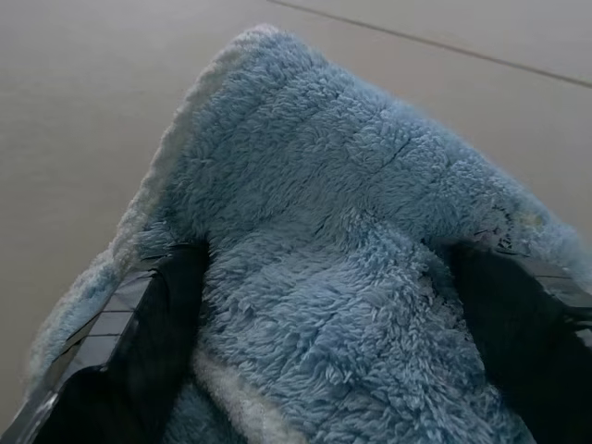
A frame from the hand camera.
So how far away from us is the towel at x=324, y=157 in this picture, in centimetres? Spell it out. Nine centimetres.
What depth would a depth sensor at the camera report for the spot at pixel x=380, y=20, in centimetres? Spell it out. Eighteen centimetres.
Can you tell if the spot at pixel x=360, y=191 is more than 5 centimetres away from the camera? True or false? True.
Need to know the nearer one: the spot at pixel x=359, y=245 or the spot at pixel x=589, y=89. The spot at pixel x=359, y=245.
How far is the towel at x=324, y=157 away from the spot at pixel x=380, y=20, in centimetres? Spell it out. Twelve centimetres.
